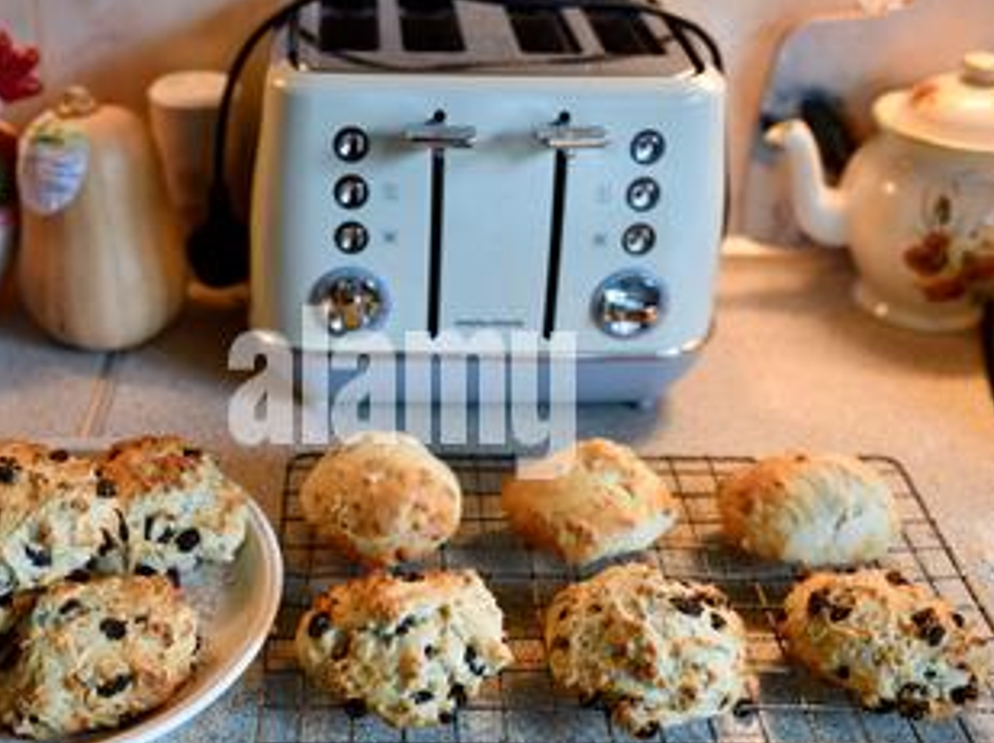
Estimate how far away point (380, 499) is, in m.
0.748
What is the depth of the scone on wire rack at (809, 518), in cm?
75.9
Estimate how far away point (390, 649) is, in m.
0.653
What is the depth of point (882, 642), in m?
0.667
